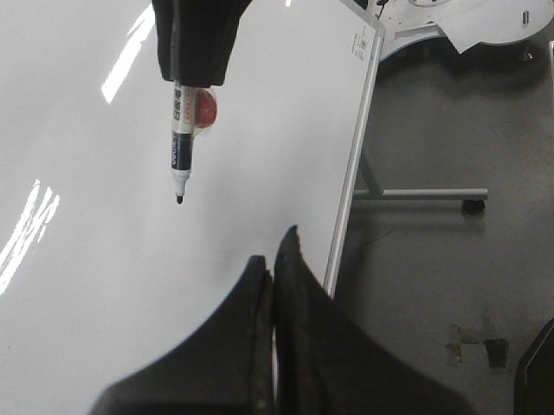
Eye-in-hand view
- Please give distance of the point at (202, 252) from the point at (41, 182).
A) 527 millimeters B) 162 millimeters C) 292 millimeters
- B) 162 millimeters
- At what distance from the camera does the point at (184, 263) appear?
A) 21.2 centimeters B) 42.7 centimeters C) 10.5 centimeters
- B) 42.7 centimeters
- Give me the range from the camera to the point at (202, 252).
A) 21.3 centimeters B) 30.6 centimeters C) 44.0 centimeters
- C) 44.0 centimeters
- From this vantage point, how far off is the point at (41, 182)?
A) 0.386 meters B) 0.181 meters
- A) 0.386 meters
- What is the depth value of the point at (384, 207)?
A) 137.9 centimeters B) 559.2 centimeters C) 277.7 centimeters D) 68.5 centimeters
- A) 137.9 centimeters
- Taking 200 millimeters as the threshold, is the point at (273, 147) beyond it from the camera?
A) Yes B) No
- A) Yes
